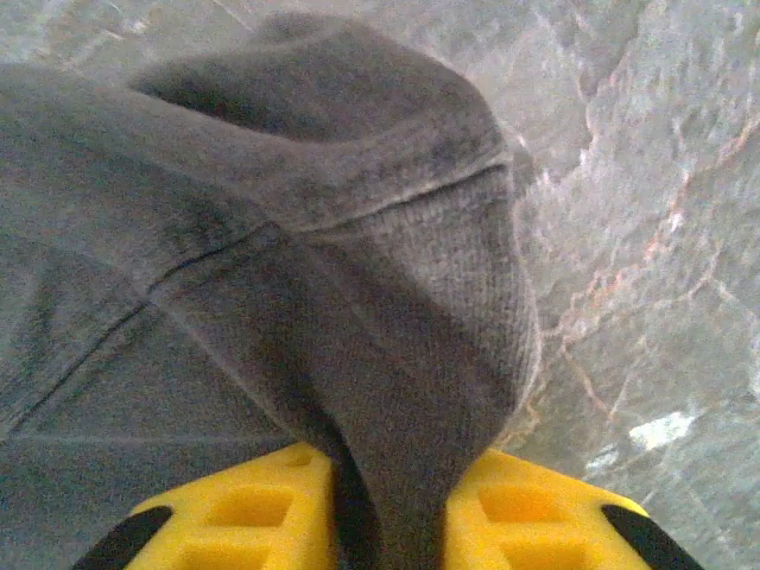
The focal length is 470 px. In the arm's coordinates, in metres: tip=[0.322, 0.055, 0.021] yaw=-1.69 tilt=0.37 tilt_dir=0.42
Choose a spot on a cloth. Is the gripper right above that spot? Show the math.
Cloth: pixel (259, 255)
Going straight down, the gripper lands at: (386, 455)
Gap right in the image ~ -0.027 m
Gap up in the image ~ 0.040 m
Image right, in the arm's axes = (cos(yaw), sin(yaw)) = (cos(-1.69), sin(-1.69)) = (-0.119, -0.993)
Image up, in the arm's axes = (-sin(yaw), cos(yaw)) = (0.993, -0.119)
Move = gap right * image right + gap up * image up = -0.027 * (-0.119, -0.993) + 0.040 * (0.993, -0.119) = (0.043, 0.022) m
Target = tip + move = (0.322, 0.055) + (0.043, 0.022) = (0.365, 0.077) m
Distance to move = sqrt(0.043**2 + 0.022**2) = 0.048 m
Lined up (within 0.02 m)? 0.048 >= 0.02, so no
